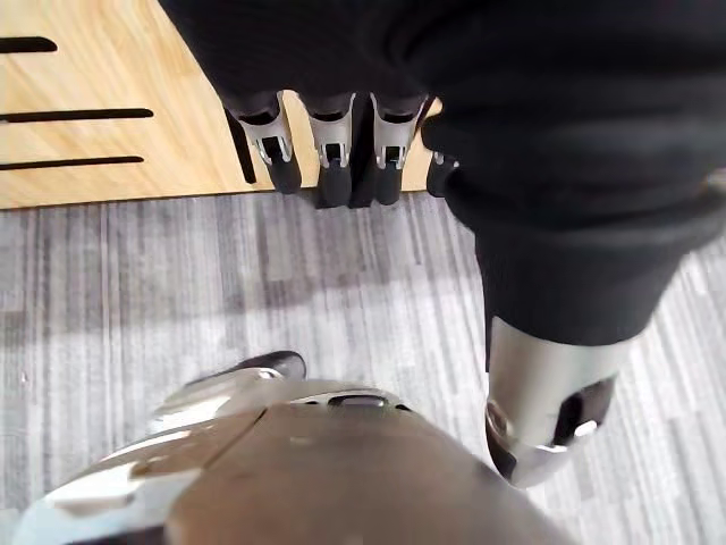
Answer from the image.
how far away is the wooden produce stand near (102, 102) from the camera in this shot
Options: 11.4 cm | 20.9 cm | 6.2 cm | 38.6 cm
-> 38.6 cm
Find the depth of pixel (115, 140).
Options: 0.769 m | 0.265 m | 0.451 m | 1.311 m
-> 0.451 m
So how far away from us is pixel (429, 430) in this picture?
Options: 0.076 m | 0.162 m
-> 0.162 m
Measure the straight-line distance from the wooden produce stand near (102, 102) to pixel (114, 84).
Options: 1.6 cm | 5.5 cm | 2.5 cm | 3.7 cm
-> 3.7 cm
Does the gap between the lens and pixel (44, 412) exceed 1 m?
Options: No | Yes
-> No
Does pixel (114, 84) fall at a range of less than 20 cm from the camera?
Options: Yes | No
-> No
